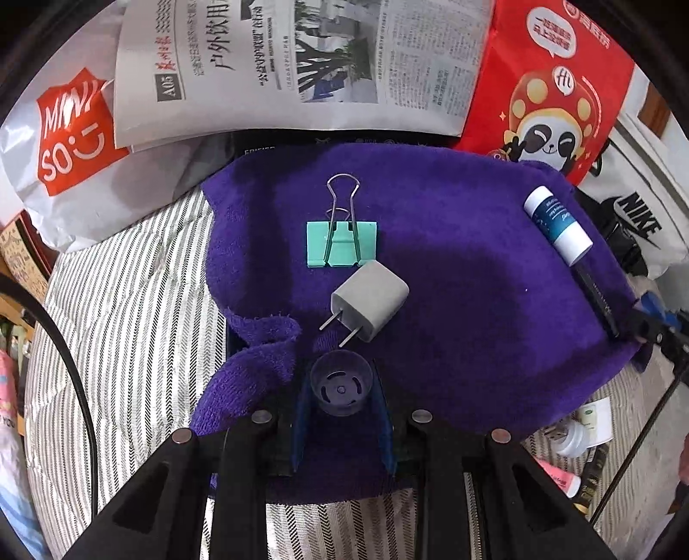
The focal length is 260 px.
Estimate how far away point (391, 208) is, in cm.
18.7
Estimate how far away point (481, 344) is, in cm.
13.9
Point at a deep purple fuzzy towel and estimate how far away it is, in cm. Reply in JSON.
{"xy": [496, 337], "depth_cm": 14.1}
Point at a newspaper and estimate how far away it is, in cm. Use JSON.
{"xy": [293, 74], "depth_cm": 12.3}
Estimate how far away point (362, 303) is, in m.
0.119
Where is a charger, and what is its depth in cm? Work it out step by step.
Position in the image: (374, 292)
Edges: (340, 286), (384, 325)
Apparent size = √((384 − 340)² + (325 − 286)²) = 59 px
Actual size ≈ 2.8 cm
Distance from the camera = focal length × actual size ÷ apparent size = 260 × 2.8 ÷ 59 = 12.3 cm
